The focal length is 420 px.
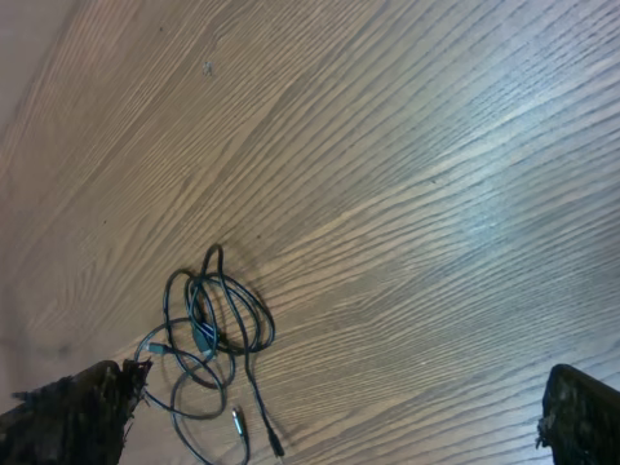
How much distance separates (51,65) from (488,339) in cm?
60.3

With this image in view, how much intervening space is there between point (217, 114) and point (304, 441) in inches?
13.42

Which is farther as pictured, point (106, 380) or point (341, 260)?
point (341, 260)

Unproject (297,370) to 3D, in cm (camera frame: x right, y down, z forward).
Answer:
(-1.1, 13.7, 41.9)

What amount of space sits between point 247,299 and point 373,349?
0.144m

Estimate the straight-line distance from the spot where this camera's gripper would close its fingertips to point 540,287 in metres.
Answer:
0.240

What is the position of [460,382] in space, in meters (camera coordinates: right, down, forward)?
(0.121, 0.120, 0.326)

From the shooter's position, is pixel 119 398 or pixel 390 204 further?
pixel 390 204

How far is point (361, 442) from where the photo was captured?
1.286 ft

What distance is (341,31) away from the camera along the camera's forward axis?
32.8cm

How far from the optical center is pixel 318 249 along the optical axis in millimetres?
378

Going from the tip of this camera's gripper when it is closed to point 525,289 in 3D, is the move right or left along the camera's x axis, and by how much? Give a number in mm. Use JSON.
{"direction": "right", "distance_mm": 145}

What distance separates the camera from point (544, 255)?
274mm

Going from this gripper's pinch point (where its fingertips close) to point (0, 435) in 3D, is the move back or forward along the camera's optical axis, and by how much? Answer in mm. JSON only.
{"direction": "back", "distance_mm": 31}

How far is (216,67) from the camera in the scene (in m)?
0.405

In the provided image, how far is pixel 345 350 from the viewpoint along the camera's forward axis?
1.252 feet

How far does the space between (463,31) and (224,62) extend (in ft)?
0.729

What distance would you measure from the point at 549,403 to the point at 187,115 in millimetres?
421

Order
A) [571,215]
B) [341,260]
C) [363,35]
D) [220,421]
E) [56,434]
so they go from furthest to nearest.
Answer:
[220,421] → [341,260] → [363,35] → [571,215] → [56,434]

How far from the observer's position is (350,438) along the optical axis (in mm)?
398

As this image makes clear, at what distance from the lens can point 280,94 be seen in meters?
0.371

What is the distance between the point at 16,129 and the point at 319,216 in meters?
0.522

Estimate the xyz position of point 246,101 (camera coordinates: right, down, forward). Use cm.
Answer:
(-5.8, -12.1, 39.3)

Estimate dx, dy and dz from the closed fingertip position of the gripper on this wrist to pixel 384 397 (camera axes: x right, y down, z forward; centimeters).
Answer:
(5.9, 11.2, 27.4)

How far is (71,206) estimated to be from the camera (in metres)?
0.592

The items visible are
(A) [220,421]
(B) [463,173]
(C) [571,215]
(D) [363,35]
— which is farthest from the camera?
(A) [220,421]

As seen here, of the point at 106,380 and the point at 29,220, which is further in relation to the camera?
the point at 29,220
